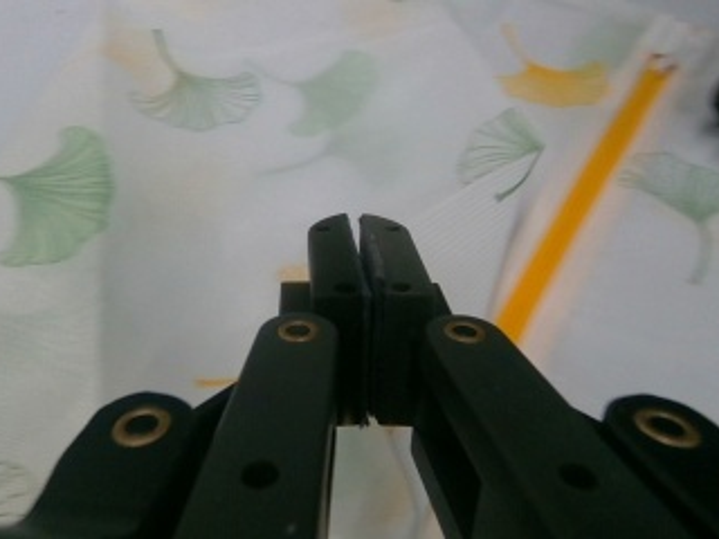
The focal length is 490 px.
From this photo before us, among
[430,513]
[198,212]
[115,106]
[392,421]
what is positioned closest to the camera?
[392,421]

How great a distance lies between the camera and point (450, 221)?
181 millimetres

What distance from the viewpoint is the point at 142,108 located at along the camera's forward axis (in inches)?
8.29

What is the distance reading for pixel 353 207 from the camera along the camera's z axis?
18.2cm

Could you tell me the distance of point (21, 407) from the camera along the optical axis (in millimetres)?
146

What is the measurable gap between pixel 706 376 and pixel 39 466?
20.9 cm

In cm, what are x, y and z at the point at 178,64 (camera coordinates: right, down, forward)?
(-8.6, -9.8, 22.5)

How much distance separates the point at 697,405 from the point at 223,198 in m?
0.174

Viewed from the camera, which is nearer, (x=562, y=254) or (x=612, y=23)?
(x=562, y=254)

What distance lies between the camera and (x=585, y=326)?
0.543 feet

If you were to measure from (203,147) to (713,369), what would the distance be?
0.200 m

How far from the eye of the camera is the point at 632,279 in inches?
6.92

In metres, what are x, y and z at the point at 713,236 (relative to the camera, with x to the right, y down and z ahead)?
(0.129, -0.012, 0.187)

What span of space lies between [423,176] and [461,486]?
0.135m

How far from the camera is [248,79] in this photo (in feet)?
0.714

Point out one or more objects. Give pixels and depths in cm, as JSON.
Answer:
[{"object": "orange zipper", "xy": [574, 203], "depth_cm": 18.9}]

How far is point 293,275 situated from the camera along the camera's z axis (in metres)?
0.171

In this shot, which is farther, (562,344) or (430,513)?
(562,344)
